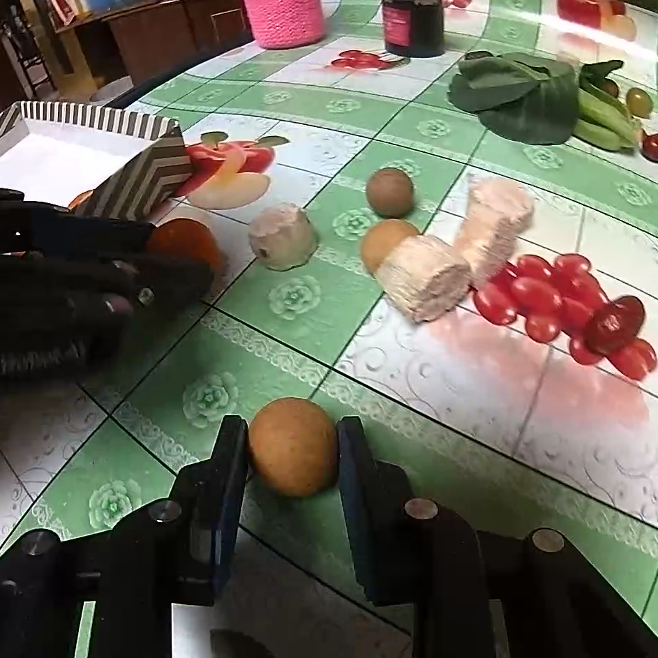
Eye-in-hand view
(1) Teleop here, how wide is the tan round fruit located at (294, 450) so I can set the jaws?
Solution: Best guess: 2 centimetres.
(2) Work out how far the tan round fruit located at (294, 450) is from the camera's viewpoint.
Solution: Its depth is about 11 centimetres.
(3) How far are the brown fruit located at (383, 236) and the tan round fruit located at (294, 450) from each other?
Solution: About 9 centimetres apart.
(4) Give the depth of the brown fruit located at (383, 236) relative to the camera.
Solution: Approximately 15 centimetres.
